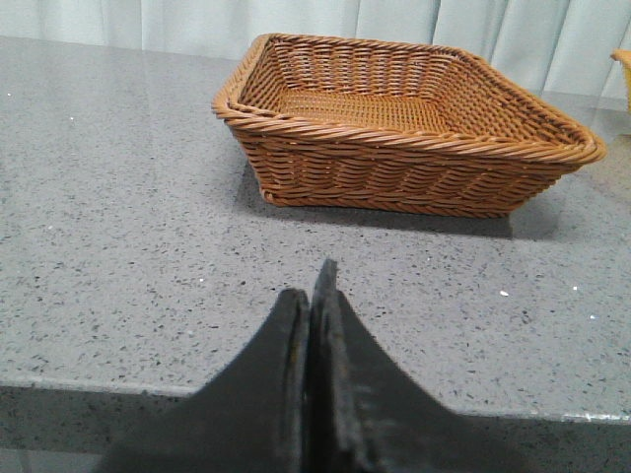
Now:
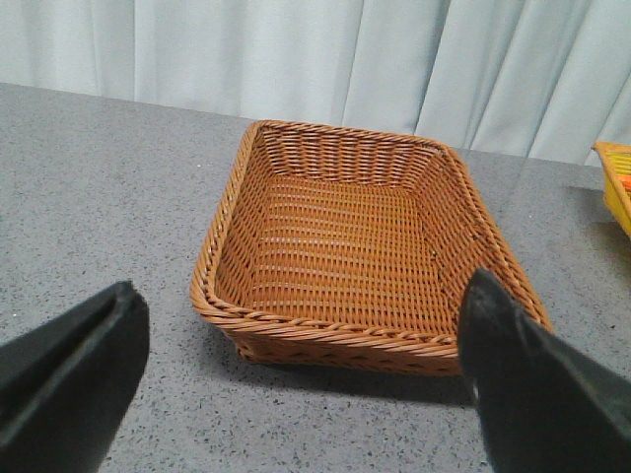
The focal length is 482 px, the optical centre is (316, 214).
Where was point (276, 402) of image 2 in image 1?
[308, 231]
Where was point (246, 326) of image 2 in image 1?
[274, 124]
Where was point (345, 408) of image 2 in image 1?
[383, 236]
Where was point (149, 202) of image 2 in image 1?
[161, 107]
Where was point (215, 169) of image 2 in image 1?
hidden
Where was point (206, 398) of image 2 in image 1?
[234, 226]
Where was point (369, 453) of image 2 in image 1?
[413, 266]
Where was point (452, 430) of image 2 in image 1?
[500, 253]
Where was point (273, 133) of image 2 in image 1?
[284, 45]
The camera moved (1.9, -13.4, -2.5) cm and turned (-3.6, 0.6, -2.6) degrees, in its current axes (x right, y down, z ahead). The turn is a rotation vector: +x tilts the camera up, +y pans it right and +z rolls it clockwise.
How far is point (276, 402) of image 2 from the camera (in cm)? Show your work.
Match in image 1: (308, 231)
Lens distortion: small
Without the rotation = (308, 231) rotated by (3.6, -0.6, 2.6) degrees = (303, 200)
Parallax in y = 200 - 402 = -202 px
Pixels from centre = 200 - 214 = -14 px
Depth = (focal length × move down - pixels from centre × move ahead) / parallax = (482 × (-13.4) - (-14) × (-2.5)) / (-202) = (-6458.8 - 35) / (-202) = -6493.8 / (-202) = 32.1 cm
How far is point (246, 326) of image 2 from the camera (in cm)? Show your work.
Match in image 1: (274, 124)
Lens distortion: small
Without the rotation = (274, 124) rotated by (3.6, -0.6, 2.6) degrees = (273, 90)
Parallax in y = 90 - 326 = -236 px
Pixels from centre = 90 - 214 = -124 px
Depth = (focal length × move down - pixels from centre × move ahead) / parallax = (482 × (-13.4) - (-124) × (-2.5)) / (-236) = (-6458.8 - 310) / (-236) = -6768.8 / (-236) = 28.7 cm
